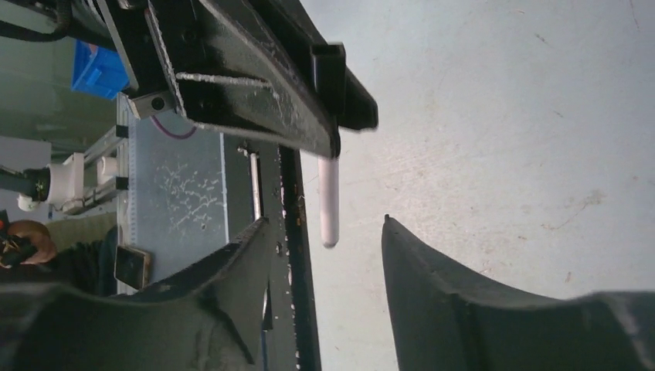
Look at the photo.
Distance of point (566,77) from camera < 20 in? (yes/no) Yes.
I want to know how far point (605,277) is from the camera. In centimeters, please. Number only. 21.5
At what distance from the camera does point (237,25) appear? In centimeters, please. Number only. 11.6
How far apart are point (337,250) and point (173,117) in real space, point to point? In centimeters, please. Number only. 44.8
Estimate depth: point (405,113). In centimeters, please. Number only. 31.6
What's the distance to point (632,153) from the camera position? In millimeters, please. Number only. 210
